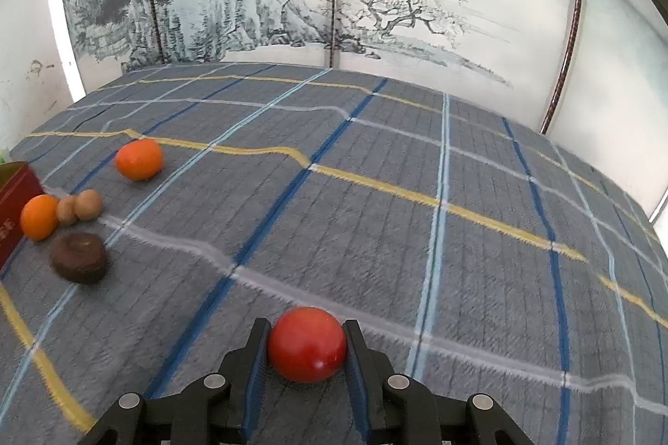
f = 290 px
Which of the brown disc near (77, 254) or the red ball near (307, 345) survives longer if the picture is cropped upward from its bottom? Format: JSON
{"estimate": "the brown disc"}
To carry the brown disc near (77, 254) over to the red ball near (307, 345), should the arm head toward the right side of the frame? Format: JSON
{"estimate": "yes"}
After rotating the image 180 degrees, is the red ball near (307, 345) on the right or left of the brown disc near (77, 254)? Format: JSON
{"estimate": "left"}
